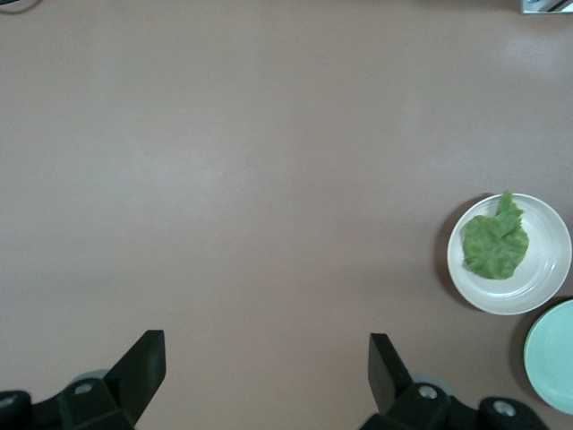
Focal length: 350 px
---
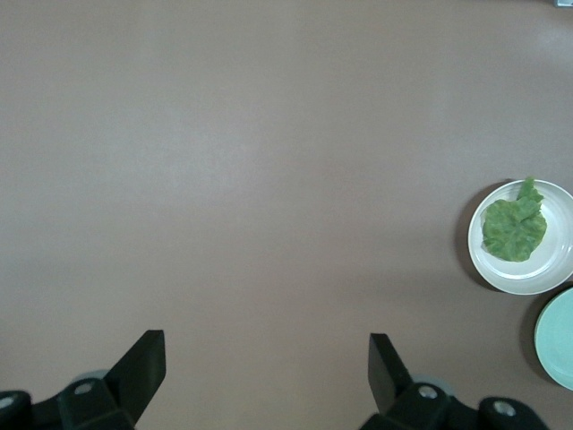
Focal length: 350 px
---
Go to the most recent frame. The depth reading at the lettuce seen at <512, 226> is 59.4 cm.
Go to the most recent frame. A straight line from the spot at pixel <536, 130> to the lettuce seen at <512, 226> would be 17.3 cm long.
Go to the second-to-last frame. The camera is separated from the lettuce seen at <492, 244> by 56.5 cm.
